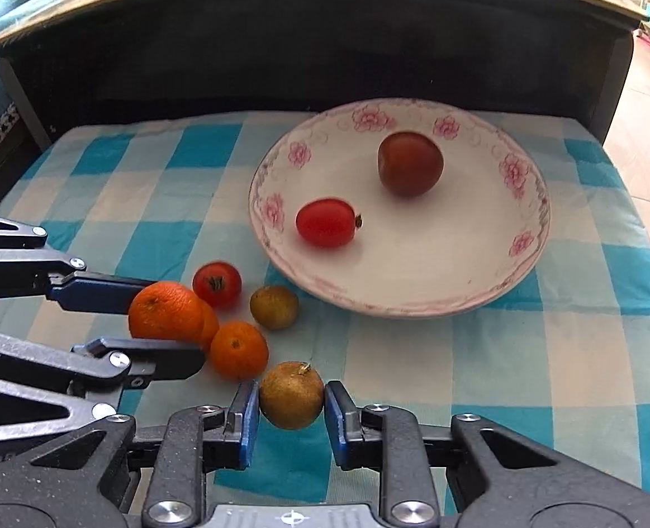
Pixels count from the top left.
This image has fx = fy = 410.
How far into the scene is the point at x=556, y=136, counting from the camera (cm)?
29.6 cm
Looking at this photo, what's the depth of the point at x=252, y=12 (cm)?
27.9 cm
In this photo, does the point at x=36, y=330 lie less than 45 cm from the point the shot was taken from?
Yes
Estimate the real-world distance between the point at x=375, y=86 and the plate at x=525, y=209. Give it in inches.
6.5 in
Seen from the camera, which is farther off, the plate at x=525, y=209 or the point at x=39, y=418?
The plate at x=525, y=209
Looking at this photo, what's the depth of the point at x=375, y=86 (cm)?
32.1 cm
